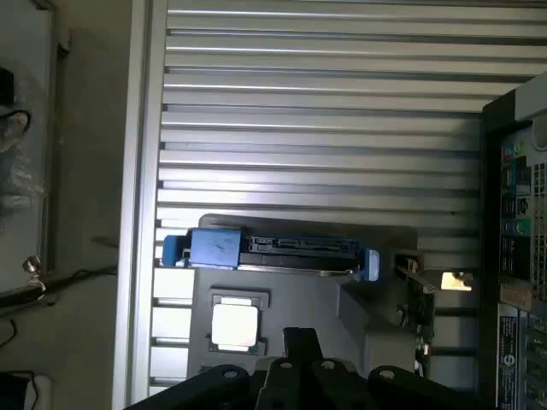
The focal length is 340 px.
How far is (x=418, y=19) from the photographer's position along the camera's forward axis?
0.34 metres

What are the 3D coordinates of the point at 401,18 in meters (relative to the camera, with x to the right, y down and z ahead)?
(0.133, -0.197, 0.344)

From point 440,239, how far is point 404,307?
0.288ft

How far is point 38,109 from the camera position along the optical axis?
109.0cm

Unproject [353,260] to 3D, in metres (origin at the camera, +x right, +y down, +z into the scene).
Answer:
(0.043, 0.027, 0.181)

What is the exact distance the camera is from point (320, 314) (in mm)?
325

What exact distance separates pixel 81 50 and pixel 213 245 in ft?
4.59

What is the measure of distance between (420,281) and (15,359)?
1.50 meters

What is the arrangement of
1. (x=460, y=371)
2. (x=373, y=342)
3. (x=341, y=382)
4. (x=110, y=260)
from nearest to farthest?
(x=341, y=382), (x=373, y=342), (x=460, y=371), (x=110, y=260)

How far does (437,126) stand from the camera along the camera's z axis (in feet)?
1.11

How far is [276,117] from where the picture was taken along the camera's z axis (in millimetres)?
343

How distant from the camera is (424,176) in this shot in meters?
0.34

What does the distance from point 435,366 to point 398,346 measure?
18.4 centimetres

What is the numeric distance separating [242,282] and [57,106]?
4.125 ft

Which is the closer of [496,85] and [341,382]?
[341,382]

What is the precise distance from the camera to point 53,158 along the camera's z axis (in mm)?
1178

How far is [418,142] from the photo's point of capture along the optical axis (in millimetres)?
339

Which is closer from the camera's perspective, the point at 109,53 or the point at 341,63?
the point at 341,63

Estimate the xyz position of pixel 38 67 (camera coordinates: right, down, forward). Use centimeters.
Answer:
(-77.3, -47.0, 109.9)

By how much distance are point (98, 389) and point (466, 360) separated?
50.53 inches

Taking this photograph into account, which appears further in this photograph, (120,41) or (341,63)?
(120,41)

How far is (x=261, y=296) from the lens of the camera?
1.038 ft

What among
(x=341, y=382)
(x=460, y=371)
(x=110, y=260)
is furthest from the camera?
(x=110, y=260)
